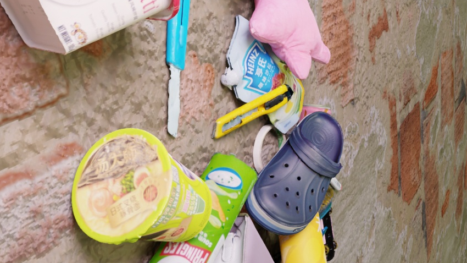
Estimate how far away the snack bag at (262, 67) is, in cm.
75.6
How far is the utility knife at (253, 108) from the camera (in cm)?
71.7
